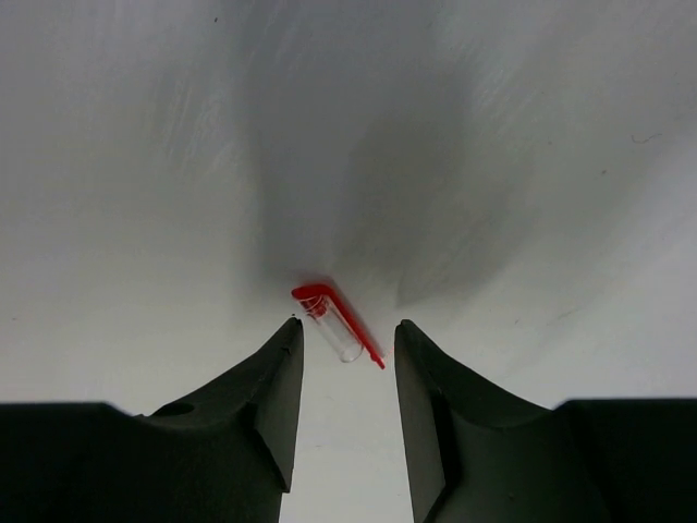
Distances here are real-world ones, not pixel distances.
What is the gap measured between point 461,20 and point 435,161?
0.036 metres

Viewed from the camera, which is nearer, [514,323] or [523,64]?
[523,64]

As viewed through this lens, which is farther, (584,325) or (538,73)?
(584,325)

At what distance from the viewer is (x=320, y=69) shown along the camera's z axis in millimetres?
109

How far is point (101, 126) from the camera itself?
11.7 cm

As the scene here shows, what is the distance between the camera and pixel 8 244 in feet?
0.456

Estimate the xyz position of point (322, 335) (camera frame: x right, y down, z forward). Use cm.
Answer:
(-1.3, 2.6, 16.3)

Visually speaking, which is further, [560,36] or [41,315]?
[41,315]

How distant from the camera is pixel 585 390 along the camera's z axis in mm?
184

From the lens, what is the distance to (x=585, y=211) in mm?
133

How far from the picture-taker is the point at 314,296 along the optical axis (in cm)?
15.1

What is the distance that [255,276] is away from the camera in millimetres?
147

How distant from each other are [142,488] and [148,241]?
0.112 m

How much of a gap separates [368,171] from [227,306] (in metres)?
0.072

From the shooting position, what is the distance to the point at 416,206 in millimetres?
132

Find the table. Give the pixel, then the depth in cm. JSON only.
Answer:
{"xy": [163, 162], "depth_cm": 12.3}

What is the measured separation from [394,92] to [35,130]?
3.92 inches

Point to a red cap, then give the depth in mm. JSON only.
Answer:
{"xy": [315, 291], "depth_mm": 150}

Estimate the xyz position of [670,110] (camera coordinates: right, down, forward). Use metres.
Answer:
(0.086, -0.043, 0.116)
